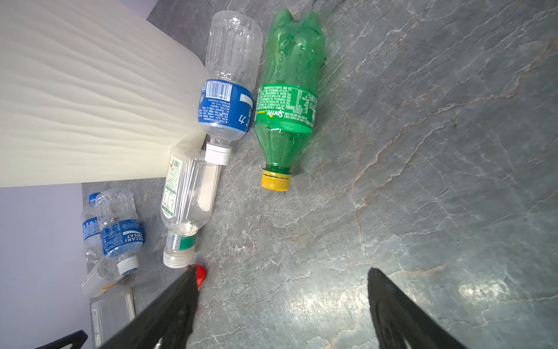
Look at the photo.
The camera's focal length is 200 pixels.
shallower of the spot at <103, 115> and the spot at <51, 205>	The spot at <103, 115>.
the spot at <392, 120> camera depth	18.2 centimetres.
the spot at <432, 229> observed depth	16.3 centimetres.
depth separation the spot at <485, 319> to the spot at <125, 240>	22.9 centimetres.
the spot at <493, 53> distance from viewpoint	14.8 centimetres.
